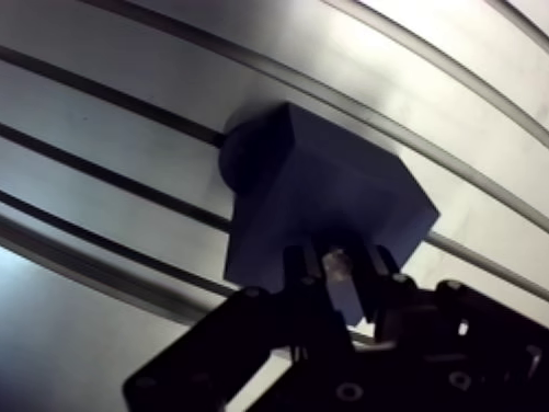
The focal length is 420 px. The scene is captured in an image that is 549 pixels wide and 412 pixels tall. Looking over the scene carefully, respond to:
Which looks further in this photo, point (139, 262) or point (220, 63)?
point (139, 262)

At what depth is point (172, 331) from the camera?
29.1cm

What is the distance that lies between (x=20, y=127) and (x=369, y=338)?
29.3 cm

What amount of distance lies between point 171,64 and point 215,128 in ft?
0.144

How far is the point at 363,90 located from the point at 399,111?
25 mm

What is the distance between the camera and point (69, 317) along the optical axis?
287 millimetres

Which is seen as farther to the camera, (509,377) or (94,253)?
(94,253)

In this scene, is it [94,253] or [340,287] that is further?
[94,253]

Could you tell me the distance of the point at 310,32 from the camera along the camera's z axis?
0.206m

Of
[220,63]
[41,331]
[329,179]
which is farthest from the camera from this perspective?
[41,331]

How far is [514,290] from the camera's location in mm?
292

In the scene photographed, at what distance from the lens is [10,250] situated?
257mm

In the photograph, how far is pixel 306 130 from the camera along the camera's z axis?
0.187 meters

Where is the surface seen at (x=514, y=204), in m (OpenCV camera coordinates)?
(0.169, -0.002, 0.262)

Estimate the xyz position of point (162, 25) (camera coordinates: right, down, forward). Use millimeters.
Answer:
(-60, -98, 208)

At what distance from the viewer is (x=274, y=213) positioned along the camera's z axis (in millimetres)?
176

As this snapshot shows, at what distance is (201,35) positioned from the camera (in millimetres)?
212

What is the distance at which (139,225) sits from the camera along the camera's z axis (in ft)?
0.856

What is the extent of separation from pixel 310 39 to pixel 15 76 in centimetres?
17.5

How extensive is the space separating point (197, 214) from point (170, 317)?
0.270 ft

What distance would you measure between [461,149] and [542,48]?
86 mm

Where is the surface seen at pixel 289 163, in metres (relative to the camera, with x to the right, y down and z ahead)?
(0.006, -0.017, 0.168)

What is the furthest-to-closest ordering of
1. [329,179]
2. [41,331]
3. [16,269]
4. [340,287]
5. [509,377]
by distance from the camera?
[41,331] → [16,269] → [340,287] → [329,179] → [509,377]
